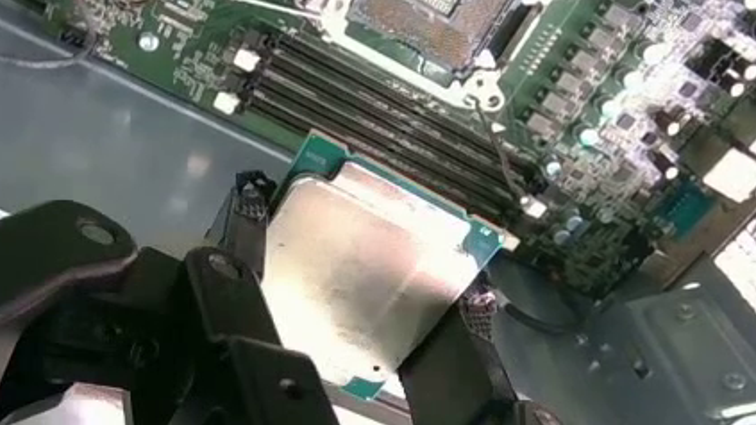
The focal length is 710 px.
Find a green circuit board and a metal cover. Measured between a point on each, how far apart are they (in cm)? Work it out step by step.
Green circuit board: at (590, 63), depth ≈ 29.7 cm
Metal cover: at (367, 270), depth ≈ 15.2 cm
Offset in the image plane ≈ 14.5 cm
Depth offset = 29.7 - 15.2 = 14.5 cm
Straight-line distance = √(offset in the image plane² + depth offset²) = √(14.5² + 14.5²) = 20.5 cm
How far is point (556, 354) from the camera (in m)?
0.310
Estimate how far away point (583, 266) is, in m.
0.361
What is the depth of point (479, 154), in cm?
32.8
